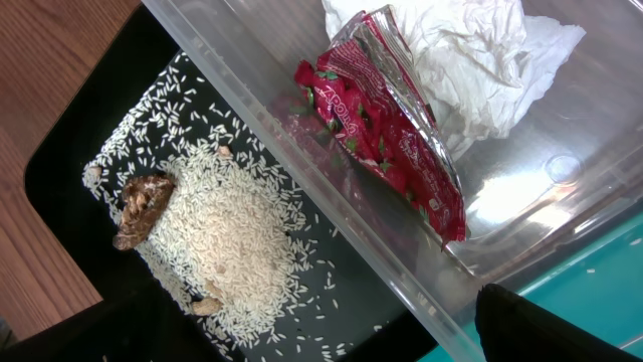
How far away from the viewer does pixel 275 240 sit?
236mm

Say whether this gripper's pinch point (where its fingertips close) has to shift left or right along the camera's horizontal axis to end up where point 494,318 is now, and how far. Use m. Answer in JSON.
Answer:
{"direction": "right", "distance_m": 0.047}

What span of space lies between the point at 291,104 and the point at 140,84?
0.137 metres

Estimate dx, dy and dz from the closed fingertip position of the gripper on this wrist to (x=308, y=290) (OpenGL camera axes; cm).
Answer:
(-0.9, -4.4, -13.9)

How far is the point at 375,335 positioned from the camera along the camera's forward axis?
227 mm

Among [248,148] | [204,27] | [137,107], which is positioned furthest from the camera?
[137,107]

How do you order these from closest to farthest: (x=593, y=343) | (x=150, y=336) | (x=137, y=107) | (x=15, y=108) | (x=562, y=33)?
(x=593, y=343)
(x=150, y=336)
(x=562, y=33)
(x=137, y=107)
(x=15, y=108)

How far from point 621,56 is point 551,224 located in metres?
0.098

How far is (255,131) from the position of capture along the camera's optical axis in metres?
0.126

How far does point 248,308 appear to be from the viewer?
0.811 feet

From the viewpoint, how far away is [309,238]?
230mm

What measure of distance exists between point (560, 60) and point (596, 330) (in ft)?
0.517

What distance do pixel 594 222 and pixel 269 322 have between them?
0.218 metres

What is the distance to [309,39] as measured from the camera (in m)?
0.215

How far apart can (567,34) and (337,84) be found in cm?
12.1

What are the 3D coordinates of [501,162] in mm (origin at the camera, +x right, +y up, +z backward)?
(107, 12, -194)

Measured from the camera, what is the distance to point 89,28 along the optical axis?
0.265 metres

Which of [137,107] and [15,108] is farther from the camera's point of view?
[15,108]

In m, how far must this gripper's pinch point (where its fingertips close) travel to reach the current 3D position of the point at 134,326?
0.048

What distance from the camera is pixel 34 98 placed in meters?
0.286

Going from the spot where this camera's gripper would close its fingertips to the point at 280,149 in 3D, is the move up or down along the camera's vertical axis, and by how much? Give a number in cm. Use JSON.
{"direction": "up", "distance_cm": 4.6}

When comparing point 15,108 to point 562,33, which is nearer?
point 562,33

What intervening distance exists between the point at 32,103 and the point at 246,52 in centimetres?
22.4

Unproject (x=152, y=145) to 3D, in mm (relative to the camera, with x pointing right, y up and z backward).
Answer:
(-134, 29, -256)

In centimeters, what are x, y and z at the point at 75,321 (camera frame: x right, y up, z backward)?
(-5.1, -2.8, -6.6)

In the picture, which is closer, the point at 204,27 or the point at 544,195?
the point at 204,27

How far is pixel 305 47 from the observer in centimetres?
21.6
